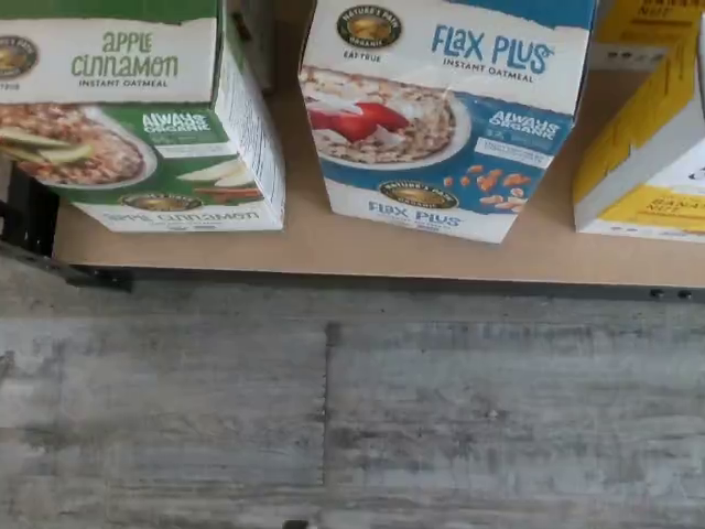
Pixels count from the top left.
The estimated depth of the surface at column 187, row 123 from the camera is 30 cm.
The camera is separated from the surface at column 72, row 324 by 57 cm.
Measured in 3D, the distance from the surface at column 112, row 138 to the surface at column 404, row 473 is 35 cm.
